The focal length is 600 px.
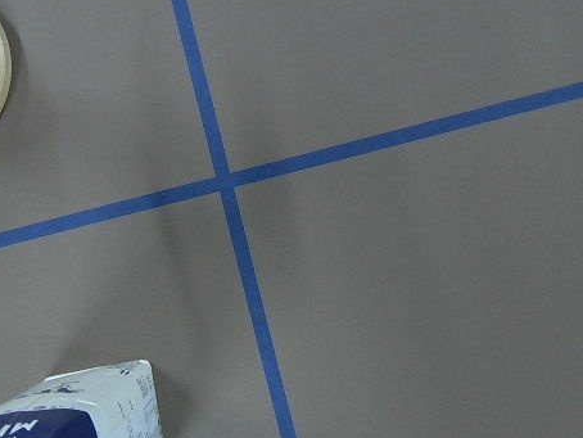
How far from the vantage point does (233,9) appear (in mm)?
404

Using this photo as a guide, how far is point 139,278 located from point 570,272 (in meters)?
0.284

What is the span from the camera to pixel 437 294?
0.394 meters

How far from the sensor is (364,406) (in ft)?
1.289

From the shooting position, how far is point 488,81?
397 mm

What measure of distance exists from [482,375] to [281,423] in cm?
13.5

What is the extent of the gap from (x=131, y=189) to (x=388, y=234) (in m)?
0.175

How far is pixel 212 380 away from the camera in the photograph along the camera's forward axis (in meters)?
0.396

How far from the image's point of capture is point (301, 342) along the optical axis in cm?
39.5

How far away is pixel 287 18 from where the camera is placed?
1.320 ft

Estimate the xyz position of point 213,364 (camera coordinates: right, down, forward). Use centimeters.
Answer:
(-5.2, 9.7, 39.7)

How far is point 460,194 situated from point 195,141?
0.179m

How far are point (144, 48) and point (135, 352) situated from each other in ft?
0.674

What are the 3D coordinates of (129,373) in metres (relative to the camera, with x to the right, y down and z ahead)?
(-0.102, 0.096, 0.369)

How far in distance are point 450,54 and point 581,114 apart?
0.306 feet

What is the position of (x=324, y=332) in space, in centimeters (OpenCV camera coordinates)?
(2.2, 7.5, 39.5)

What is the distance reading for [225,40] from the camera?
403mm

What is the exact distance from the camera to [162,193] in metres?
0.401
